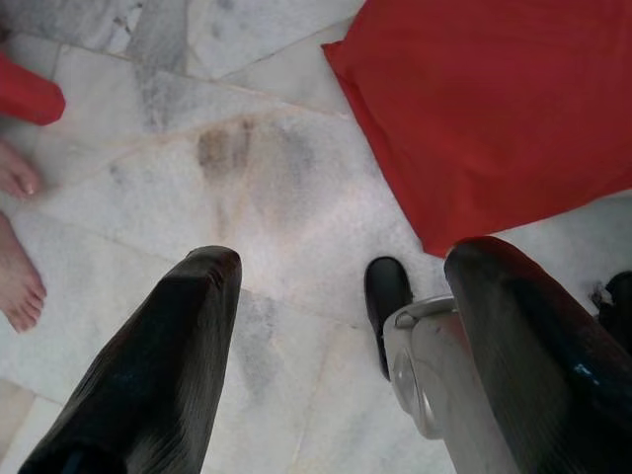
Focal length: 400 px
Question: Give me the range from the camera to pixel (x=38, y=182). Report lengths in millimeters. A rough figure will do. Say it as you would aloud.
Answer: Six hundred seventy-nine millimetres

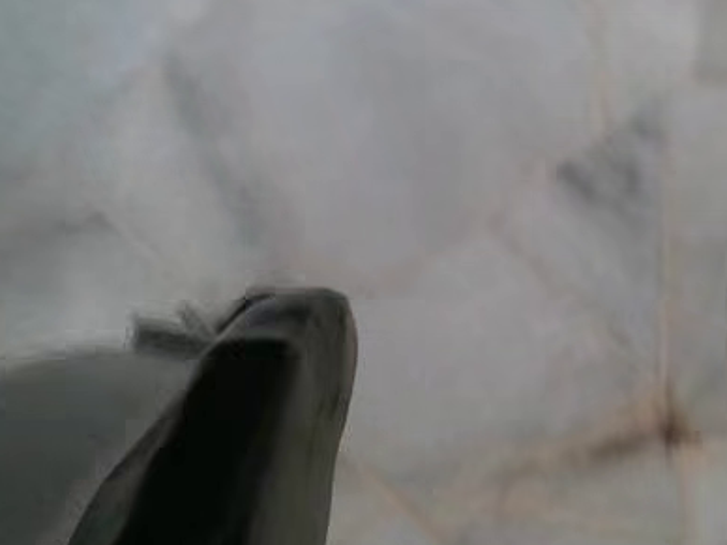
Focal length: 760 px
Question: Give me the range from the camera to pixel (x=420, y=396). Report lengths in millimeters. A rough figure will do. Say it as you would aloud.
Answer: Six hundred fifty-four millimetres

